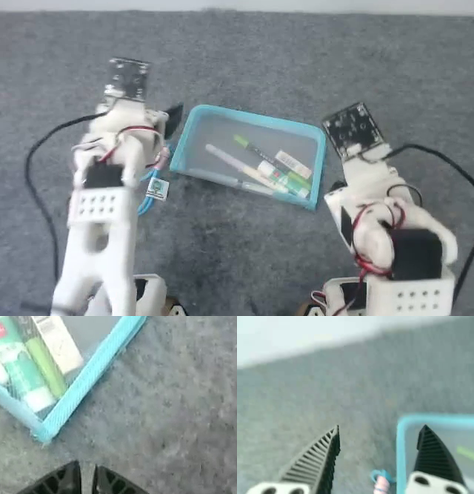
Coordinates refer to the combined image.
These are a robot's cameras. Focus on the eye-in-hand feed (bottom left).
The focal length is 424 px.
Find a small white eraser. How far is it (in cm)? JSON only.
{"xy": [49, 324], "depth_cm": 27.6}
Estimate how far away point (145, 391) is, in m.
0.285
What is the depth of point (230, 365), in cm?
30.1
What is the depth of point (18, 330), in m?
0.271
